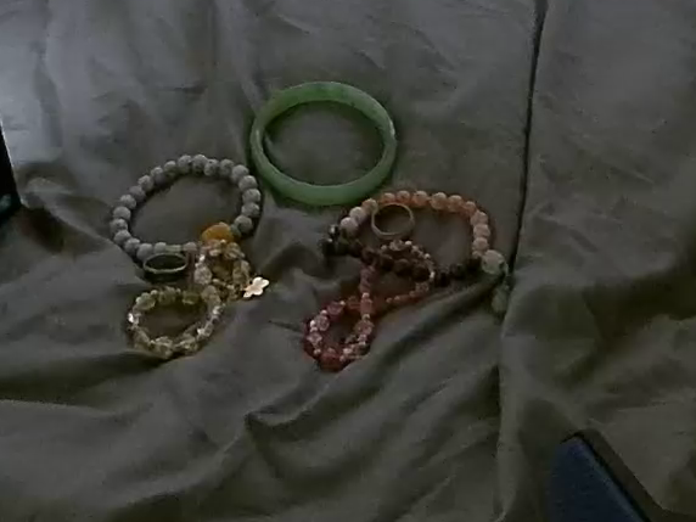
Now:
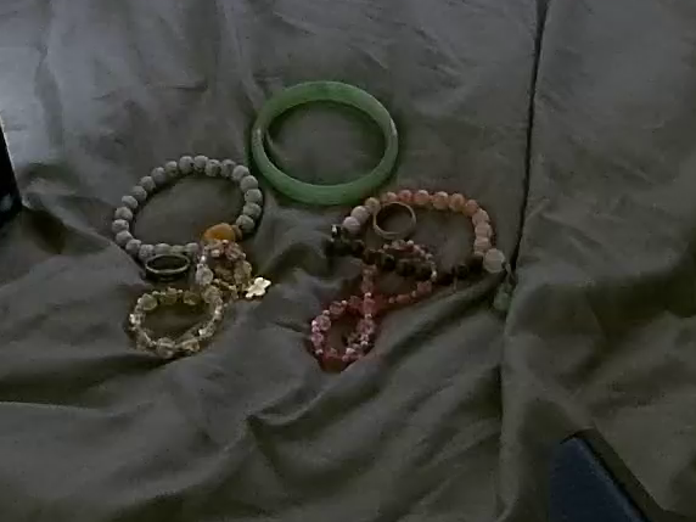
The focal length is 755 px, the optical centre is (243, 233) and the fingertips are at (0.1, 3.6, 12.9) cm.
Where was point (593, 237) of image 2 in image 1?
[590, 239]
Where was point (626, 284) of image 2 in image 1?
[623, 285]
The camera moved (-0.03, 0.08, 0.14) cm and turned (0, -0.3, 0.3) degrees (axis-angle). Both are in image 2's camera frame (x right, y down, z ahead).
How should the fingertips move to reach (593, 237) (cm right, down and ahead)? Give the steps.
Match in image 1: (590, 239)
Lens distortion: too large to triangulate
Depth by eye ≈ 30.2 cm
Right of the camera ≈ 15.2 cm
Down from the camera ≈ 0.2 cm
From the fingertips = (right, down, depth) - fingertips = (15.2, 0.2, 30.2) - (0.1, 3.6, 12.9) = (15.1, -3.4, 17.3) cm
Is that point where the fingertips would close? no
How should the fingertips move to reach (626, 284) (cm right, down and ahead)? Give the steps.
Match in image 1: (623, 285)
Lens distortion: too large to triangulate
Depth by eye ≈ 28.3 cm
Right of the camera ≈ 15.8 cm
Down from the camera ≈ 2.1 cm
From the fingertips = (right, down, depth) - fingertips = (15.8, 2.1, 28.3) - (0.1, 3.6, 12.9) = (15.7, -1.5, 15.4) cm
Is that point where the fingertips would close? no
